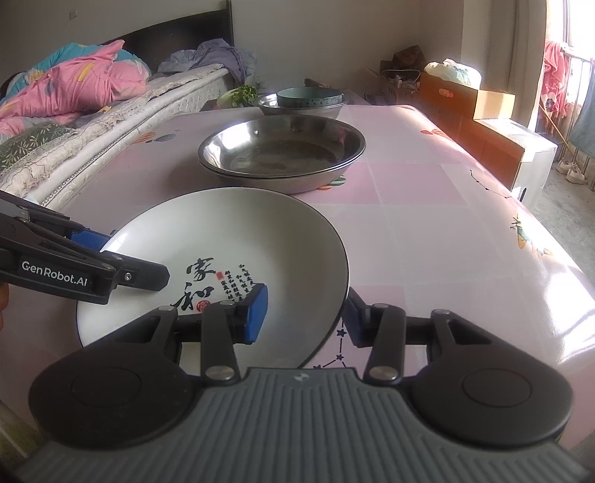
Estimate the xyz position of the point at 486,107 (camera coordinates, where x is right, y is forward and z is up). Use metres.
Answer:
(0.715, 0.821, 0.463)

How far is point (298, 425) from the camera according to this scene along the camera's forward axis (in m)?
0.042

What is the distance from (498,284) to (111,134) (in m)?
0.755

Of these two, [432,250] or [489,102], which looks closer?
[432,250]

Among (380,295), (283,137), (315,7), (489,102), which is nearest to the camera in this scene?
(380,295)

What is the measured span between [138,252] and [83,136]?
475 mm

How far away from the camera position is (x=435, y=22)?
1.239 m

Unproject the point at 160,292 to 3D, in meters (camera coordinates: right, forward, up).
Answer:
(-0.094, 0.166, -0.043)

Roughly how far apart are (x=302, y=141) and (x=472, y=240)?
0.256 m

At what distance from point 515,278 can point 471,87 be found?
3.018 ft

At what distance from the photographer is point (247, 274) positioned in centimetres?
17.9

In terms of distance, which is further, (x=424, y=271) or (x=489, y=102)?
(x=489, y=102)

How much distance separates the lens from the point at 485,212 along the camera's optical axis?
9.87 inches

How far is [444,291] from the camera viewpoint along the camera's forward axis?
0.179 m

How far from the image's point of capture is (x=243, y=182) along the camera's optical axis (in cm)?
25.9

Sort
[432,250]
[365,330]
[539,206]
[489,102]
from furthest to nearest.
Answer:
1. [539,206]
2. [489,102]
3. [432,250]
4. [365,330]

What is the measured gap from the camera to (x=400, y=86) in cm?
145.4

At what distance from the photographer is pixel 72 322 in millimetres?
157

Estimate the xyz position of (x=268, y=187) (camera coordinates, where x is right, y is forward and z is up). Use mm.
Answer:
(-31, 261, 38)

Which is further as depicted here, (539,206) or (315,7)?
(315,7)

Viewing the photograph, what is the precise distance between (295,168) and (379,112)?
1.045 ft

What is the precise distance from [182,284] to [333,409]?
0.154 meters

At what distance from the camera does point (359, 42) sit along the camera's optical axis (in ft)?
5.222
